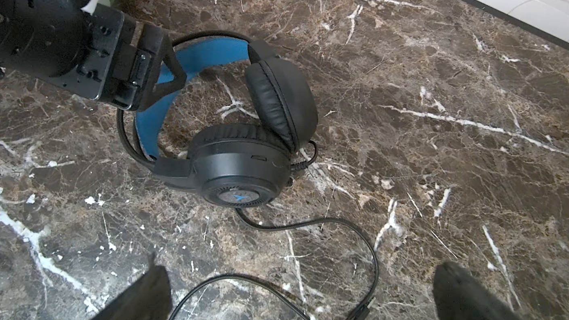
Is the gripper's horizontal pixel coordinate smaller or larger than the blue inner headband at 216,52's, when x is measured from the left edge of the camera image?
Larger
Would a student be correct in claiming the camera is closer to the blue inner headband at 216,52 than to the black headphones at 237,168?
No
